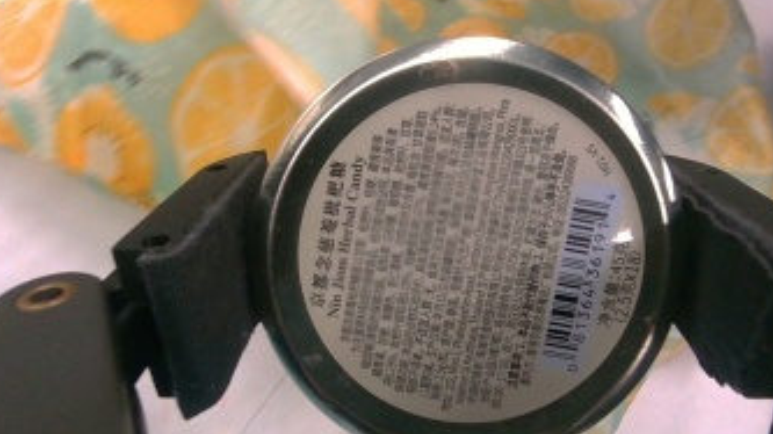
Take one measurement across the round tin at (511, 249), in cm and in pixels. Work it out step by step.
Actual size ≈ 5.8 cm
Opposite edges: (263, 249), (667, 249)
Apparent size = 667 - 263 = 404 px
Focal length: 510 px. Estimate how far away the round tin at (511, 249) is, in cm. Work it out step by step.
Distance from the camera = focal length × actual size / apparent size = 510 × 5.8 / 404 = 7.3 cm
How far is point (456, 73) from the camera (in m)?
0.07
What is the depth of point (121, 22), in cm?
18.9
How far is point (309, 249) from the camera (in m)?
0.07
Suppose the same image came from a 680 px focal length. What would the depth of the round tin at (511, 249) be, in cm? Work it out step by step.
Distance from the camera = focal length × actual size / apparent size = 680 × 5.8 / 404 = 9.8 cm
